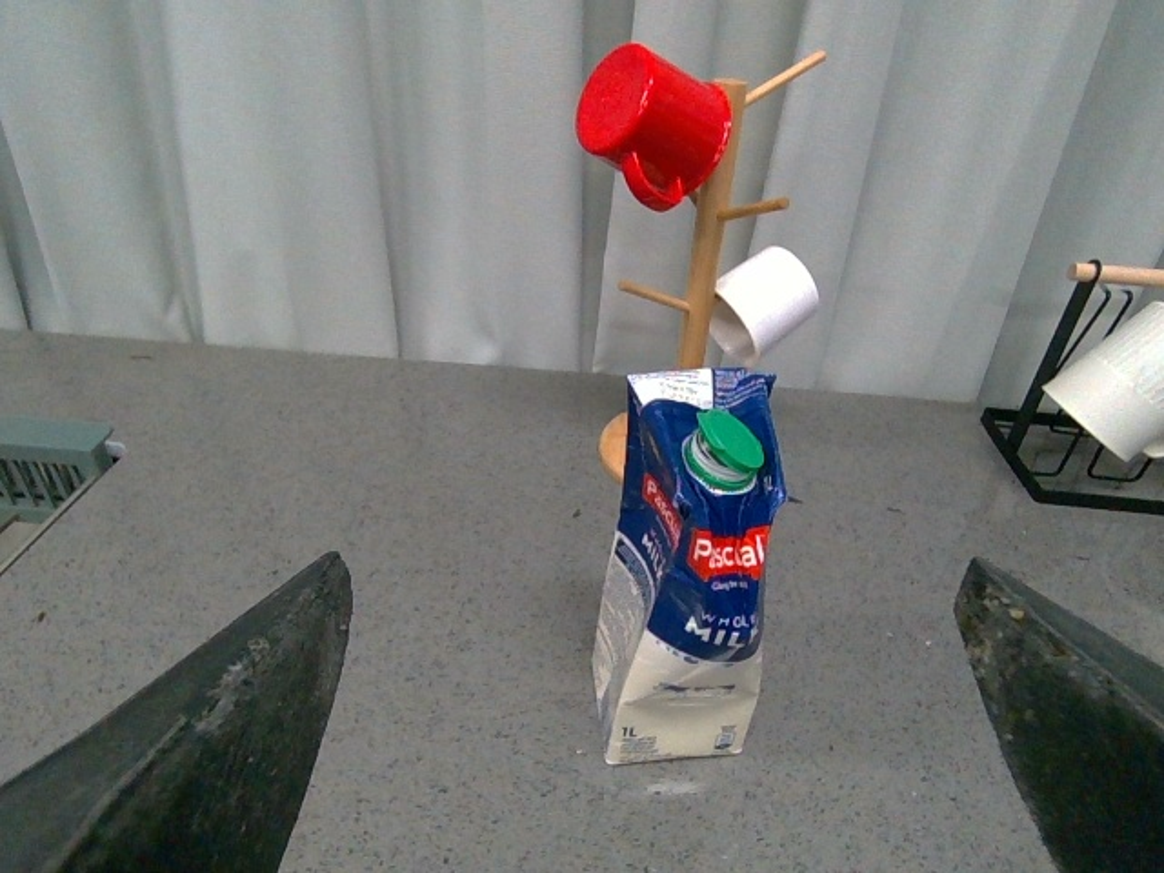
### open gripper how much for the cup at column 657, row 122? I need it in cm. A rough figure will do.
9

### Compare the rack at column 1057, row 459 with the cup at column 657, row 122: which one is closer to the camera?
cup

